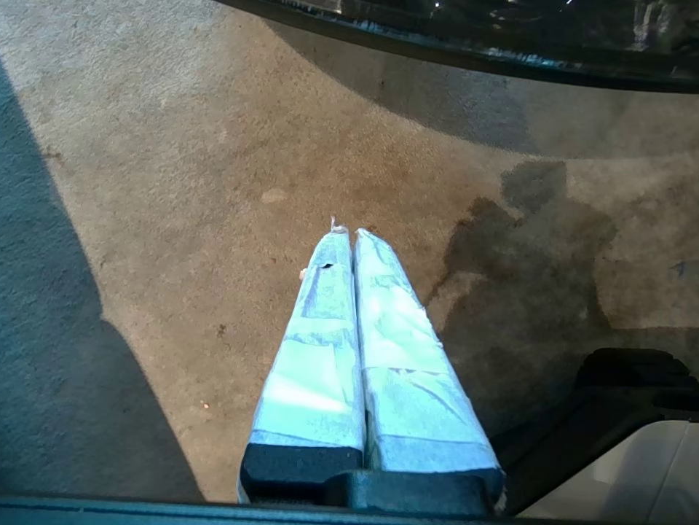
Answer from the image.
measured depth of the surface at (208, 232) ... 22.3 in
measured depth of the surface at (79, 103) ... 21.7 in
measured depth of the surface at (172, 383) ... 22.5 in
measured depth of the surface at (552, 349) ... 23.5 in
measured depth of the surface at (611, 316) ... 23.6 in
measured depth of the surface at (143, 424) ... 22.5 in
